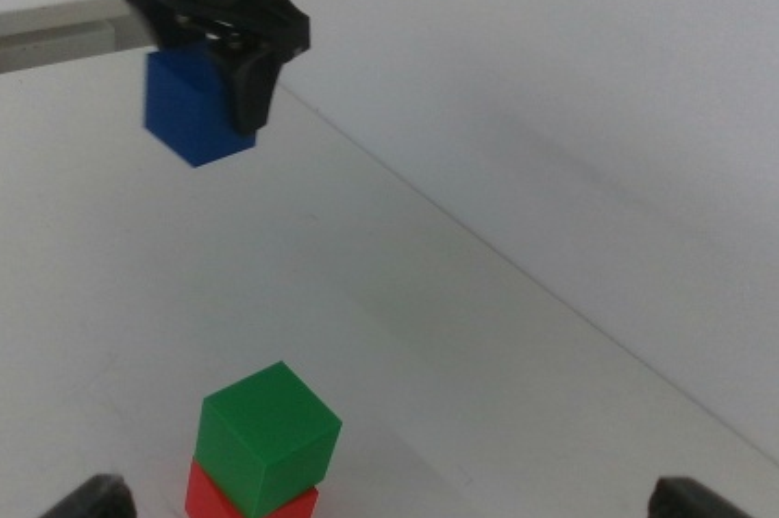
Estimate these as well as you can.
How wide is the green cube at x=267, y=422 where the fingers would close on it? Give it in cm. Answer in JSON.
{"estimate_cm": 7.0}

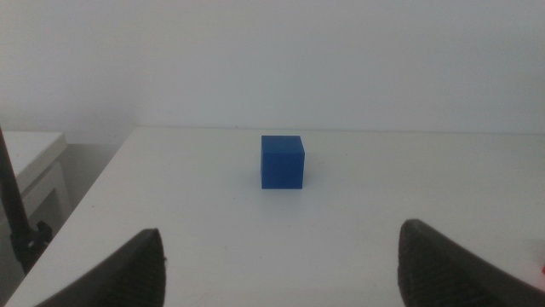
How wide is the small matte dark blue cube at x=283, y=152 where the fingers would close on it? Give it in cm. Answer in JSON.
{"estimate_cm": 5.1}

